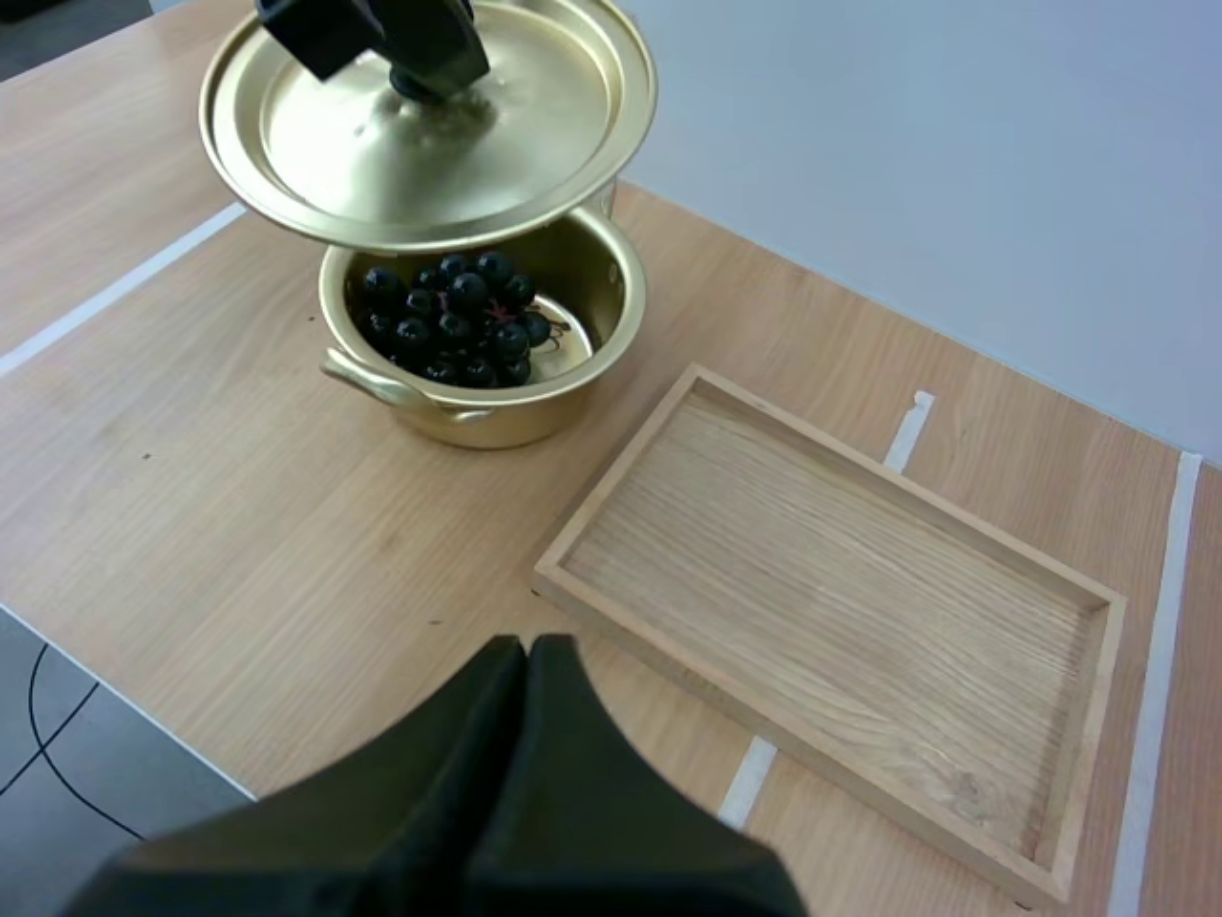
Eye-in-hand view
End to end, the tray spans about 26.0 cm.
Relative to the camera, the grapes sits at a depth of 38.2 cm.
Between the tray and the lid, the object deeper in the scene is the tray.
